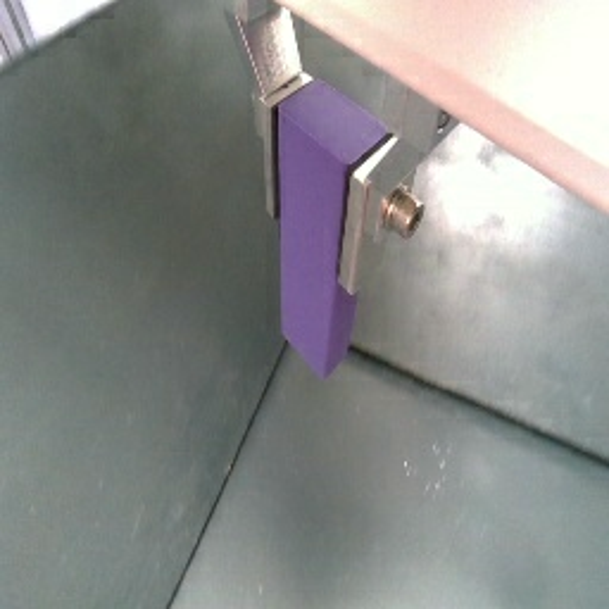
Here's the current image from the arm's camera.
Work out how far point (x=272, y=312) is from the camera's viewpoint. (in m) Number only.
0.292

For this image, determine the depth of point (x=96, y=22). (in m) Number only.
0.225

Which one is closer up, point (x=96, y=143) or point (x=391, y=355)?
point (x=96, y=143)

